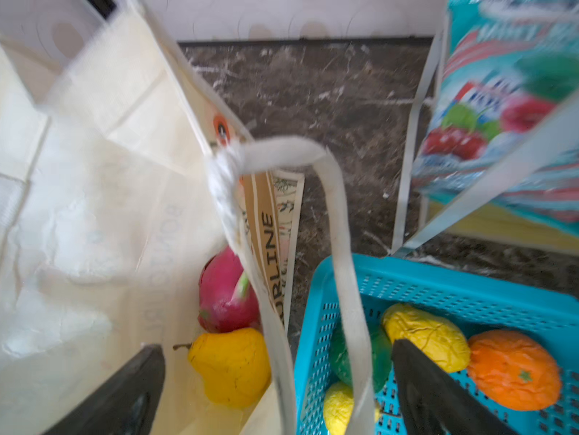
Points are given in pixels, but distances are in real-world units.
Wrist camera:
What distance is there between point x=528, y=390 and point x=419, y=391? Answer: 24.4 centimeters
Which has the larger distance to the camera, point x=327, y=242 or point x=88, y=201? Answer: point x=327, y=242
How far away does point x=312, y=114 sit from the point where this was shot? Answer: 40.8 centimeters
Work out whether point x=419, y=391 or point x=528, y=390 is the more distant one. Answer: point x=528, y=390
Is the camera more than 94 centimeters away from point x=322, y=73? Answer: no
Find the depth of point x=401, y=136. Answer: 36.6 centimeters
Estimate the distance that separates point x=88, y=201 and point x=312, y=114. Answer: 33.0 centimeters
